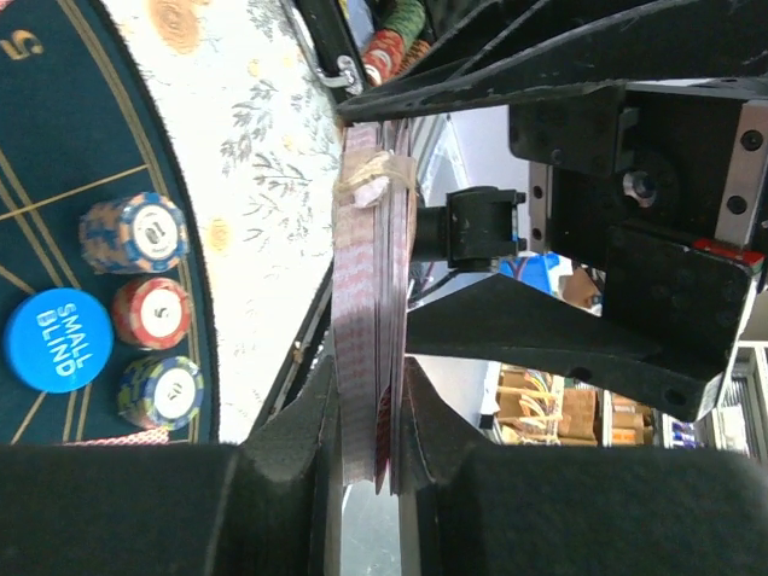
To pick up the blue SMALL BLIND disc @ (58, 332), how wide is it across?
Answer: Just about 4.9 cm.
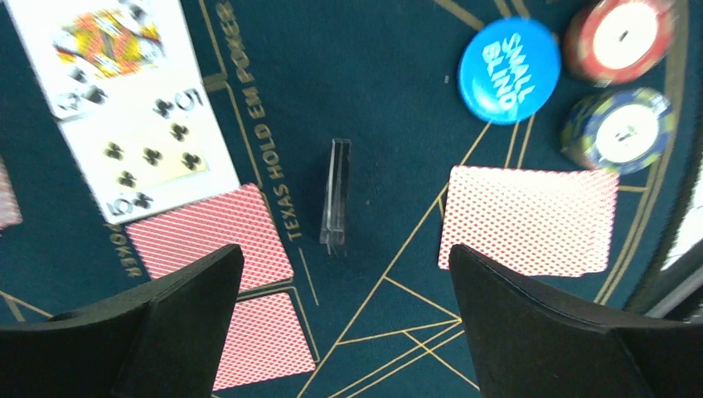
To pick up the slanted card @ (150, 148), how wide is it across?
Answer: Just about 6.2 cm.
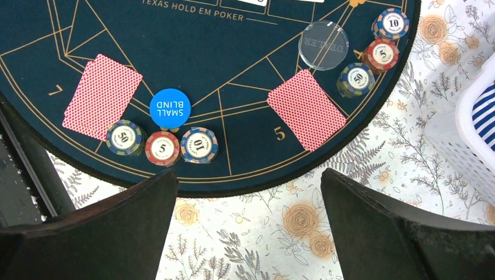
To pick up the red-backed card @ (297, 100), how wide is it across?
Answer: Just about 8.9 cm.
